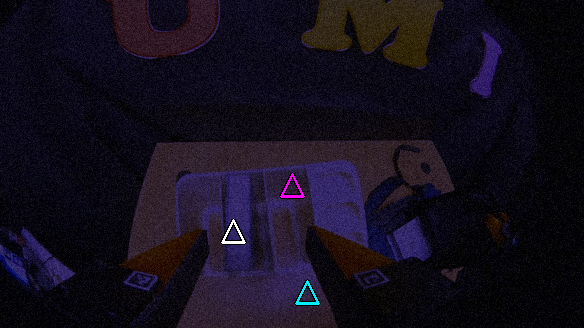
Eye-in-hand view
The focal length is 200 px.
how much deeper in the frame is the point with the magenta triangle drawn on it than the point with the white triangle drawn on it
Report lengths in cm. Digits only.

20

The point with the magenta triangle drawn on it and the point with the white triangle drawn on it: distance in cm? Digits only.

22

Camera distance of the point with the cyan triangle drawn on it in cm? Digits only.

39

